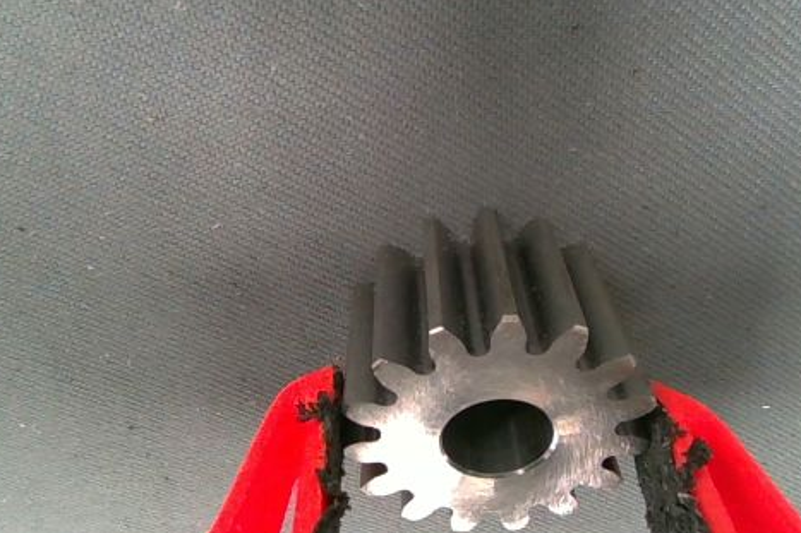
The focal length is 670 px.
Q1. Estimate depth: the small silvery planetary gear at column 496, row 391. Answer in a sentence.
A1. The small silvery planetary gear at column 496, row 391 appears at a camera distance of 3.2 in.

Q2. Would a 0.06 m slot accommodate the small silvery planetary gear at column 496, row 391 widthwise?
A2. yep

